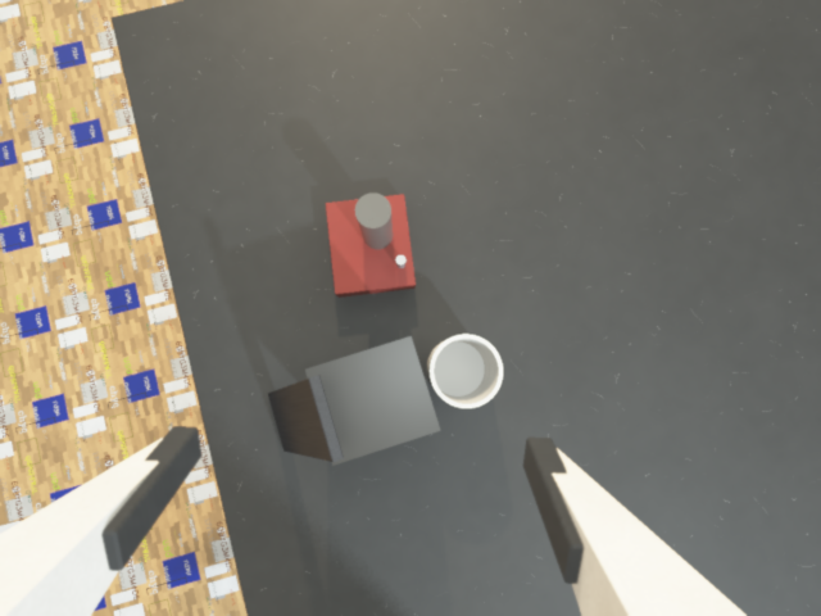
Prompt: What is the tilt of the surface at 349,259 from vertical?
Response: 90°.

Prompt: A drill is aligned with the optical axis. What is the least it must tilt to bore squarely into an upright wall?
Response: 84°.

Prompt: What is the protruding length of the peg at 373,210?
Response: 6.2 cm.

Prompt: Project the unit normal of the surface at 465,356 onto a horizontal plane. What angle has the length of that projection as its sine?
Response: 0°.

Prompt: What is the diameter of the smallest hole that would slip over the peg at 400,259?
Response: 0.7 cm.

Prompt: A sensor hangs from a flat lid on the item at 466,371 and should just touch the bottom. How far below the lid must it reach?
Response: 5.3 cm.

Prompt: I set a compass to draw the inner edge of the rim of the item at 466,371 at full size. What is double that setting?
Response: 4.6 cm.

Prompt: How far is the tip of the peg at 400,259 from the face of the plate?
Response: 1.5 cm.

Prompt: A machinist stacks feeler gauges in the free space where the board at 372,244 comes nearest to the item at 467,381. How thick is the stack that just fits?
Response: 5.0 cm.

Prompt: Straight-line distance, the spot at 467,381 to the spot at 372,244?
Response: 13.4 cm.

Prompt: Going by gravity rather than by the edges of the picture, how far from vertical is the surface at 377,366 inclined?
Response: 90°.

